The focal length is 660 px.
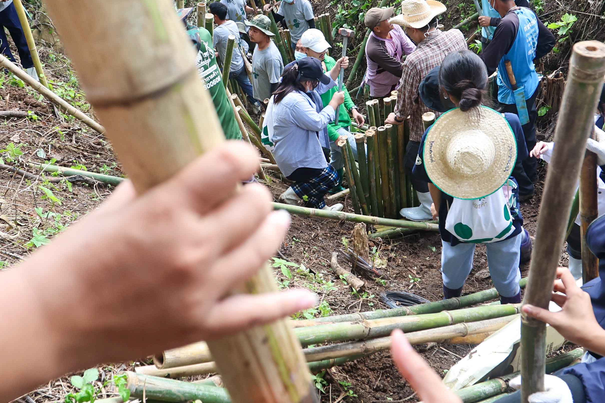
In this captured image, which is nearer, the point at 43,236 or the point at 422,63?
the point at 43,236

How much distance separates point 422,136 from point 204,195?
5444 mm

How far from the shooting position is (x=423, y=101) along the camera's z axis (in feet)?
15.9

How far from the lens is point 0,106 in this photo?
6380mm

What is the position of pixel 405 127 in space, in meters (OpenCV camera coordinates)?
(0.95, -0.71, 6.22)

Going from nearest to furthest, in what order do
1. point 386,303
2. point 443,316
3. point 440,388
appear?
point 440,388 → point 443,316 → point 386,303

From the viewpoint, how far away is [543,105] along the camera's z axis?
7.20 metres

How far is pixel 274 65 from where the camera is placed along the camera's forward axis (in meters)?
8.40

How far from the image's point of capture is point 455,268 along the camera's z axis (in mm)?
4960

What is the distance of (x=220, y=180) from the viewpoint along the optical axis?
76 cm

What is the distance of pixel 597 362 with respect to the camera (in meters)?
2.64

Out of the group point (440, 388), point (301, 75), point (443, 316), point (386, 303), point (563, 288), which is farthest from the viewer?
point (301, 75)

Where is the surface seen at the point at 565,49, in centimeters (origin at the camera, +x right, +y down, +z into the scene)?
(295, -173, 749)

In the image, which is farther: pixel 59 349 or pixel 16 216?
pixel 16 216

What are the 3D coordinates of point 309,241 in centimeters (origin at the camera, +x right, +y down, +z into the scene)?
(5, 36, 634)

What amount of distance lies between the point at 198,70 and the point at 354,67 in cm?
898

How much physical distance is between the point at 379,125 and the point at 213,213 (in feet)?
20.0

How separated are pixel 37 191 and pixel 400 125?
324cm

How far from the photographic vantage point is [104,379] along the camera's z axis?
2985 millimetres

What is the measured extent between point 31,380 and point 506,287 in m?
4.60

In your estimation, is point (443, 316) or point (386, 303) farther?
point (386, 303)

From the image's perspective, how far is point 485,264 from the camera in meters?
6.22

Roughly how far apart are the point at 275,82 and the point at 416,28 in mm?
2052
